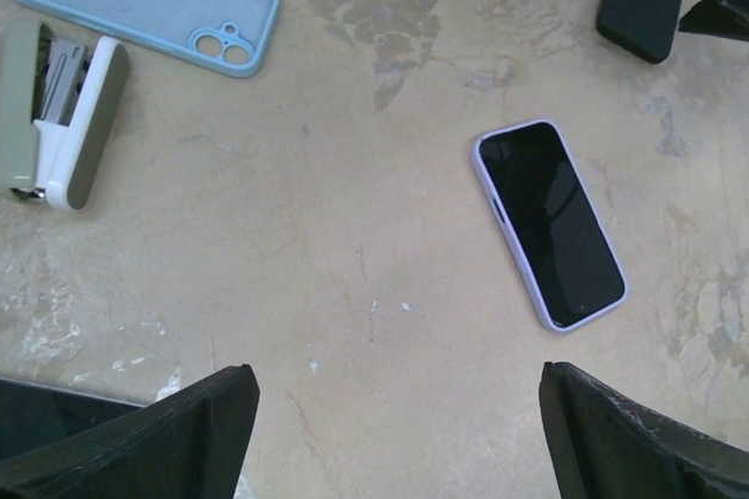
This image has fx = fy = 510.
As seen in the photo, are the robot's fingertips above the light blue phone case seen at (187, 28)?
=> no
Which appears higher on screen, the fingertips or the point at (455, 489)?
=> the fingertips
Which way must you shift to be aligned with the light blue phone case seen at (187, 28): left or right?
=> left
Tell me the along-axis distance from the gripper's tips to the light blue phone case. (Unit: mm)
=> 265 mm
